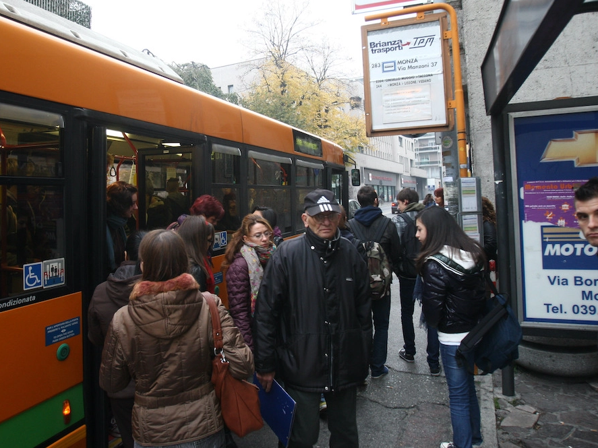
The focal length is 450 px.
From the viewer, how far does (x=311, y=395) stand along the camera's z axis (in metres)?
2.76

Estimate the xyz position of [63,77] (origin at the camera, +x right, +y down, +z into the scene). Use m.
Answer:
(-1.52, -0.95, 2.76)

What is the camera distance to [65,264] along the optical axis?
2.76 m

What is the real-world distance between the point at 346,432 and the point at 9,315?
2130mm

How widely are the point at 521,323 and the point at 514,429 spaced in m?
0.99

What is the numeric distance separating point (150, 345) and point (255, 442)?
2138 mm

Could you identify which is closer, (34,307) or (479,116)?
(34,307)

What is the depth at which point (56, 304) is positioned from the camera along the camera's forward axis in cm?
266

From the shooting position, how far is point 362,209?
15.9 feet

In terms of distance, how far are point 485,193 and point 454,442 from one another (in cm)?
439

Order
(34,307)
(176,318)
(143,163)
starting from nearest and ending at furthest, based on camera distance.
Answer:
(176,318) < (34,307) < (143,163)

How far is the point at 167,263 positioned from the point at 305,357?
3.54 feet

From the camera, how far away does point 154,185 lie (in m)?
5.09

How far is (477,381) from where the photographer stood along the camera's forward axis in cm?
488

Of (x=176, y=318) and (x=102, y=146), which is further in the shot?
(x=102, y=146)

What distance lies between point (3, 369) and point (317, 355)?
1751 millimetres

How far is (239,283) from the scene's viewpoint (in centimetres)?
323

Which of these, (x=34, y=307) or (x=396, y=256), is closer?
(x=34, y=307)

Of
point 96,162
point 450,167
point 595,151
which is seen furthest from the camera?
point 450,167

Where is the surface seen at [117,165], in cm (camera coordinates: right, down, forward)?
(-235, -76, 560)

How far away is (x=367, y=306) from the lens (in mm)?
2901

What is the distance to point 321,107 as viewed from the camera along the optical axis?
2742cm

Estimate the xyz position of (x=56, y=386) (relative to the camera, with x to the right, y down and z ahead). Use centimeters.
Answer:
(-149, 100, 263)
